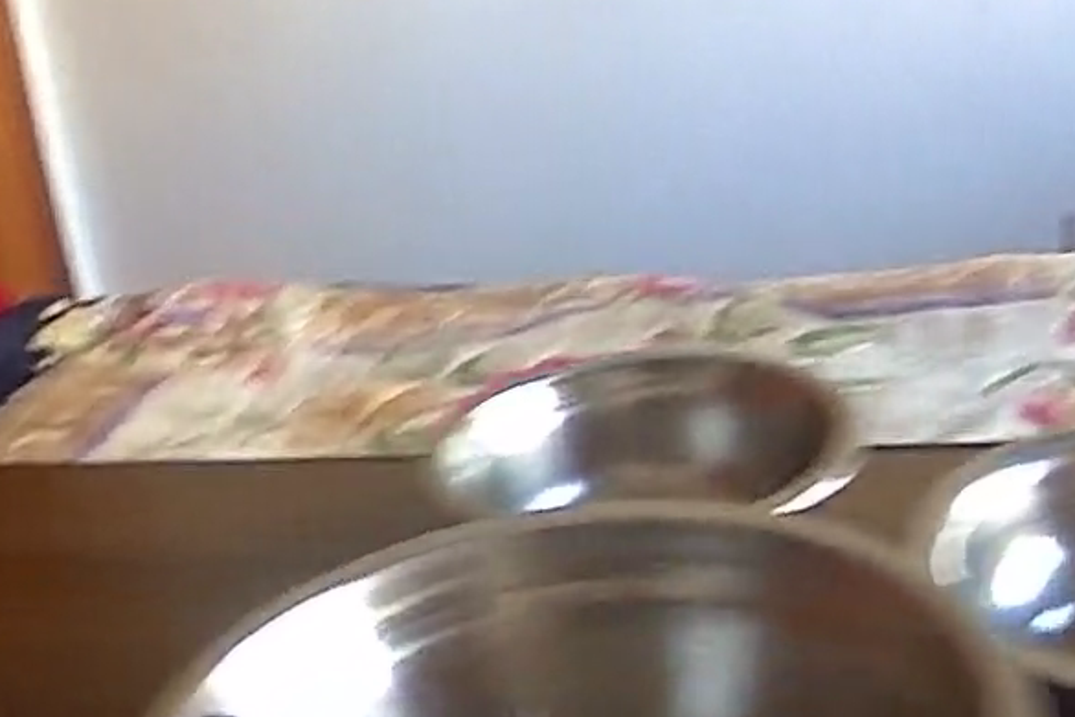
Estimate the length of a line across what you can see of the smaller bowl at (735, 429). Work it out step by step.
True size ≈ 12.4 cm
Edge pixels: (443, 434), (854, 429)
Apparent size = √((854 − 443)² + (434 − 429)²) = 411 px
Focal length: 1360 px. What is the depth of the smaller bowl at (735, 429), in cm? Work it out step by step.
Depth = focal length × true size / apparent size = 1360 × 12.4 / 411 = 41.0 cm
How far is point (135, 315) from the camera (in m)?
1.52
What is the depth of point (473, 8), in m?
2.09
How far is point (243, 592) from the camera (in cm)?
43.0
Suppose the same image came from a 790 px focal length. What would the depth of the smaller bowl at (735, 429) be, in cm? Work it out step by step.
Depth = focal length × true size / apparent size = 790 × 12.4 / 411 = 23.8 cm
